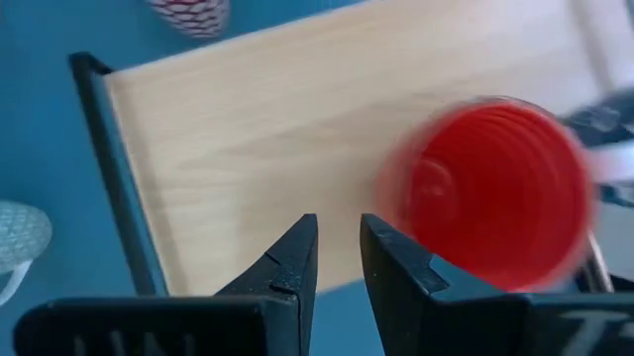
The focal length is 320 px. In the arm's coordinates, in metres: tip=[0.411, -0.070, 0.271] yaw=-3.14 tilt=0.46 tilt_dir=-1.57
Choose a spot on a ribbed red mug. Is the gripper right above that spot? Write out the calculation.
Ribbed red mug: pixel (495, 193)
Where the gripper would land: (330, 222)
Gap right in the picture: about 0.108 m
Gap up in the picture: about 0.020 m
Picture right, in the arm's axes = (cos(yaw), sin(yaw)) = (cos(-3.14), sin(-3.14)) = (-1.000, -0.002)
Picture up, in the arm's axes = (-sin(yaw), cos(yaw)) = (0.002, -1.000)
Move = gap right * picture right + gap up * picture up = 0.108 * (-1.000, -0.002) + 0.020 * (0.002, -1.000) = (-0.108, -0.020) m
Goal = tip + move = (0.411, -0.070) + (-0.108, -0.020) = (0.303, -0.090) m
Distance to move = sqrt((-0.108)^2 + (-0.020)^2) = 0.110 m
Lined up (within 0.02 m)? 0.110 >= 0.02, so no
